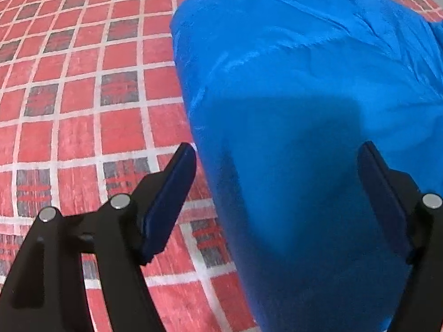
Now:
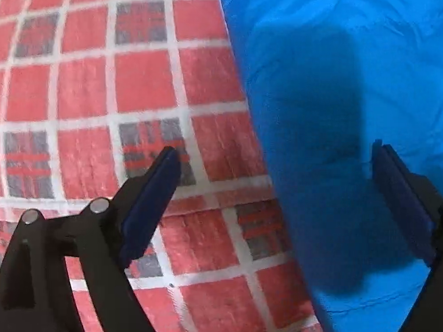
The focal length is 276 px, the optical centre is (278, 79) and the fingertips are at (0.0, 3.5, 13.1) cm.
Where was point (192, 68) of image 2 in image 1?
[158, 120]
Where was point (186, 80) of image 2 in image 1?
[153, 129]
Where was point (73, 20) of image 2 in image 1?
[69, 88]
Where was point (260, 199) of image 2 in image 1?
[210, 216]
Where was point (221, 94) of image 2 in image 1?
[179, 138]
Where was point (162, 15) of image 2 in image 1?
[135, 82]
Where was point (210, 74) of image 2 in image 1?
[171, 123]
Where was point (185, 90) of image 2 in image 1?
[152, 136]
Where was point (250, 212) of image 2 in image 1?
[203, 226]
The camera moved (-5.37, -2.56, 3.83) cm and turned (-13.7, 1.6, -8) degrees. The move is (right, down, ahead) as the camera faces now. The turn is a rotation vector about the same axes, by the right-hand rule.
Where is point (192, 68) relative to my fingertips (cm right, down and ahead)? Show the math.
In image 1: (158, 120)
Lens distortion: too large to triangulate
Estimated depth ~ 18.6 cm
Right of the camera ~ -6.0 cm
Down from the camera ~ -0.8 cm
From the fingertips = (right, down, depth) - fingertips = (-6.0, -0.8, 18.6) - (0.0, 3.5, 13.1) = (-6.0, -4.3, 5.5) cm
Between the fingers? no
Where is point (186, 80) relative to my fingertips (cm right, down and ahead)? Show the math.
In image 1: (153, 129)
Lens distortion: too large to triangulate
Estimated depth ~ 18.0 cm
Right of the camera ~ -6.3 cm
Down from the camera ~ 0.0 cm
From the fingertips = (right, down, depth) - fingertips = (-6.3, 0.0, 18.0) - (0.0, 3.5, 13.1) = (-6.3, -3.5, 4.9) cm
Between the fingers? no
